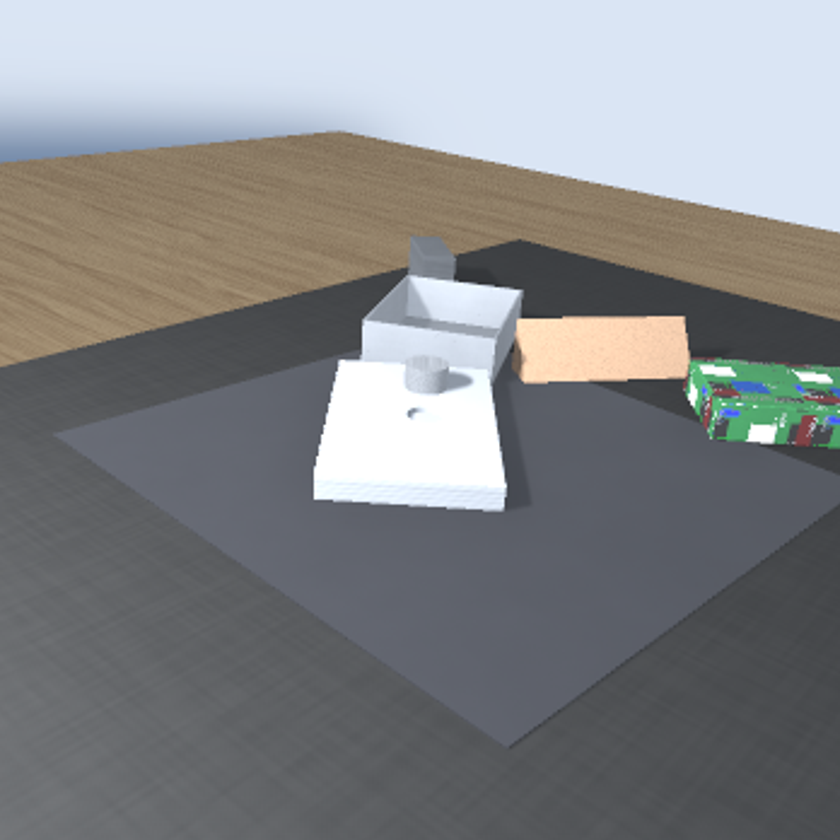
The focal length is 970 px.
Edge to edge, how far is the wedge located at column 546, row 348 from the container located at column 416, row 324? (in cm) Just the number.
0.8

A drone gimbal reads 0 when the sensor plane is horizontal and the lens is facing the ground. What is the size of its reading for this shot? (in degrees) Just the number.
66

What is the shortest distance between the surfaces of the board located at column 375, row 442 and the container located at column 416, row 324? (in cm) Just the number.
0.6

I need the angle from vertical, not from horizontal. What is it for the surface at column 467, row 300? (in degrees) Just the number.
0

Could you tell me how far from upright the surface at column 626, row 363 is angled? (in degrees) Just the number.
37

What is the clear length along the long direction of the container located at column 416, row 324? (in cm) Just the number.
13.0

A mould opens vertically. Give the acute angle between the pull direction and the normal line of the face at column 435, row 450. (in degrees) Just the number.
0

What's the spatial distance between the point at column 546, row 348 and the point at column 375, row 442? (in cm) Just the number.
21.6

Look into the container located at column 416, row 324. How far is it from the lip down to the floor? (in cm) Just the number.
3.6

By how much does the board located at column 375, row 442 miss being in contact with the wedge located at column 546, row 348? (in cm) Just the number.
3.6

